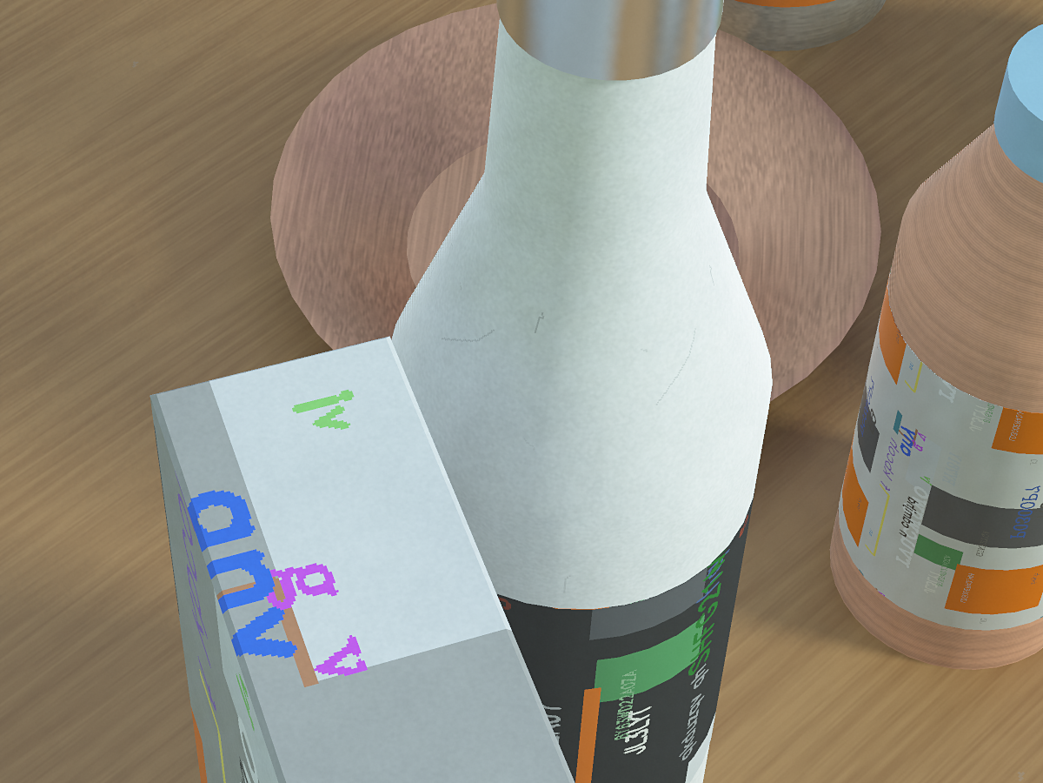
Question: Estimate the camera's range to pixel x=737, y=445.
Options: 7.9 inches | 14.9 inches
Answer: 14.9 inches

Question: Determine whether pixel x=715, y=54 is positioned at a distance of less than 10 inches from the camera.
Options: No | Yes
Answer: No

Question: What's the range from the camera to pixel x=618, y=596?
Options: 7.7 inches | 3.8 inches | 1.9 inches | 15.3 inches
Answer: 15.3 inches

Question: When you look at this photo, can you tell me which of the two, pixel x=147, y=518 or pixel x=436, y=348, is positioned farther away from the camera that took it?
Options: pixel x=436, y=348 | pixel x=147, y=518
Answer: pixel x=147, y=518

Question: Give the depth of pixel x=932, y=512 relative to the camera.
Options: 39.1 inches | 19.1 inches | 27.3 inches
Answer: 19.1 inches

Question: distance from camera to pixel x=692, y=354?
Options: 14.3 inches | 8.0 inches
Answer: 14.3 inches

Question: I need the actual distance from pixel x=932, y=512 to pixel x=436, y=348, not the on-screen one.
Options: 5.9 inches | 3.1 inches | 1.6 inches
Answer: 5.9 inches

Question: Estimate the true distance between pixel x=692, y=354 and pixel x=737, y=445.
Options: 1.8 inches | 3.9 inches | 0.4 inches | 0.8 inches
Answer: 0.8 inches

